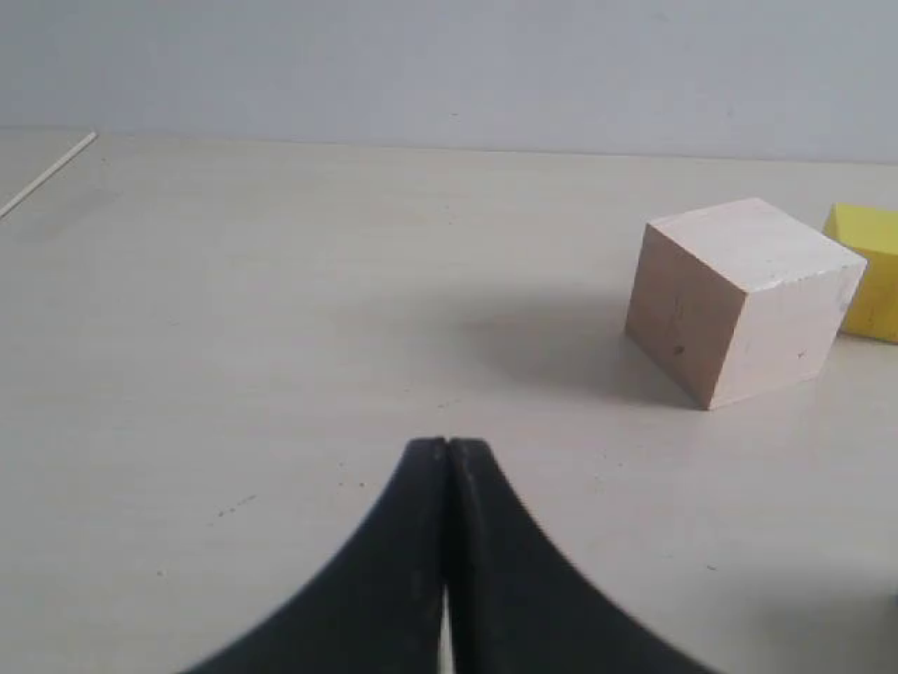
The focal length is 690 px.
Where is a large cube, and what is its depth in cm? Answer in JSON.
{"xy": [738, 295], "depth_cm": 34.0}
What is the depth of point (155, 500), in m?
0.325
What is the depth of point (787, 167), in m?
0.644
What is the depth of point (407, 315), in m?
0.446
